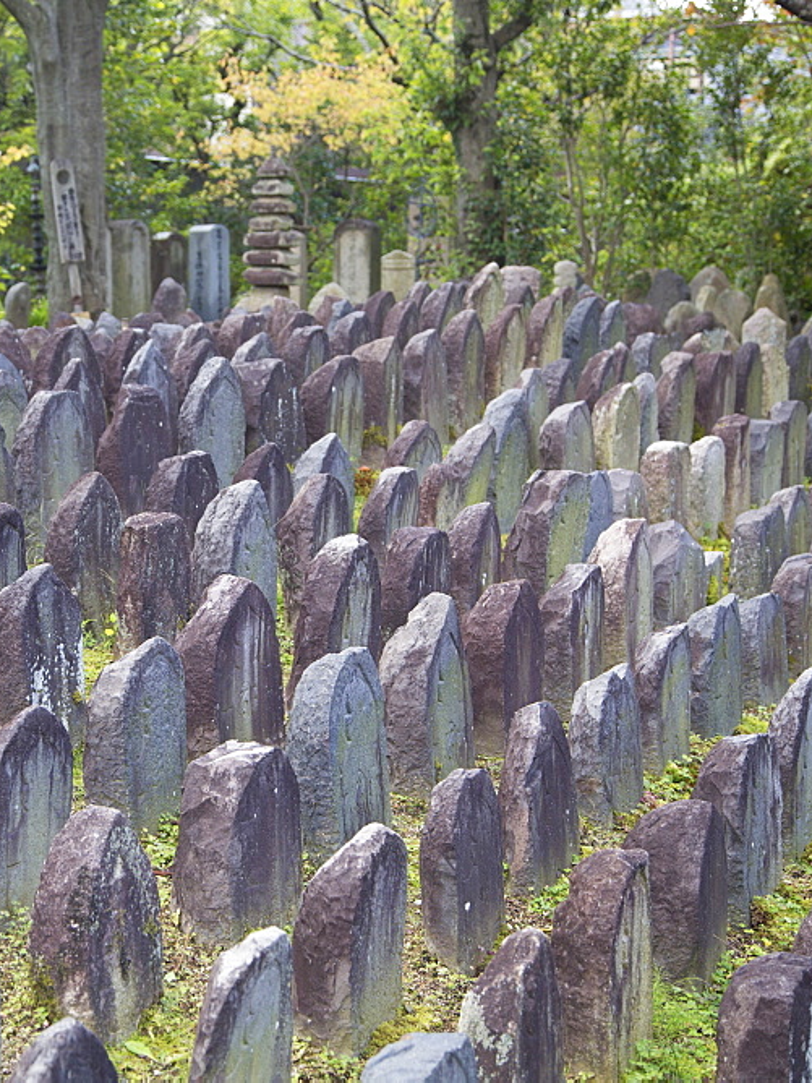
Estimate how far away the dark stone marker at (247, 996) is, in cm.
329.5
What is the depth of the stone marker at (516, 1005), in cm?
339.6
